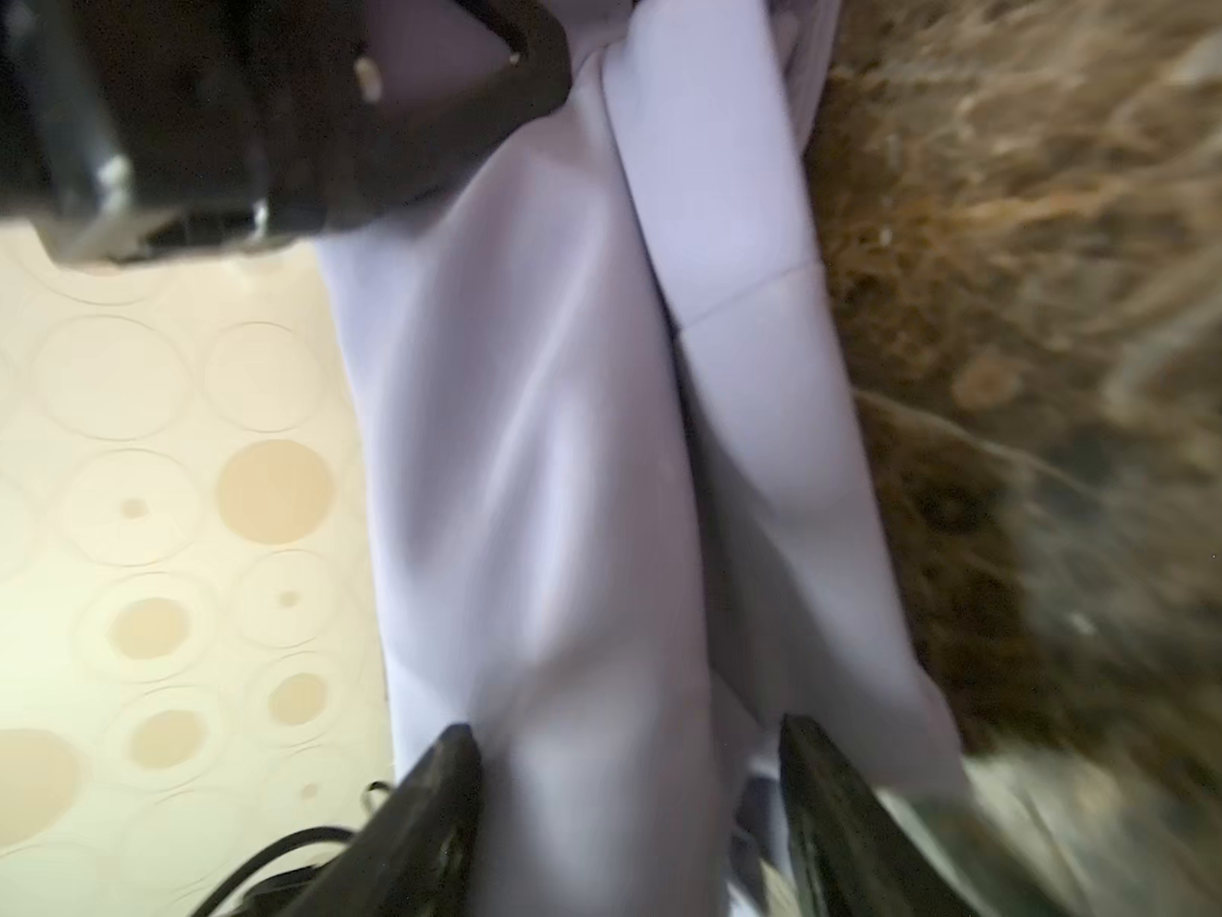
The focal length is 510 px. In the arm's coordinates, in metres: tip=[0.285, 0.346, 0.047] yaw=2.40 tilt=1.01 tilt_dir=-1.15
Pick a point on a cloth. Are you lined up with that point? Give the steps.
Cloth: pixel (636, 590)
Spot straight below the gripper: (632, 749)
Error right in the picture ≈ 0.005 m
Error up in the picture ≈ 0.030 m
Picture right, in the arm's axes = (cos(yaw), sin(yaw)) = (cos(2.40), sin(2.40)) = (-0.737, 0.675)
Picture up, in the arm's axes = (-sin(yaw), cos(yaw)) = (-0.675, -0.737)
Move = error right × picture right + error up × picture up = 0.005 × (-0.737, 0.675) + 0.030 × (-0.675, -0.737) = (-0.024, -0.019) m
Target = tip + move = (0.285, 0.346) + (-0.024, -0.019) = (0.261, 0.327) m
Distance to move = √((-0.024)² + (-0.019)²) = 0.031 m
Lined up (within 0.02 m)? 0.031 ≥ 0.02, so no
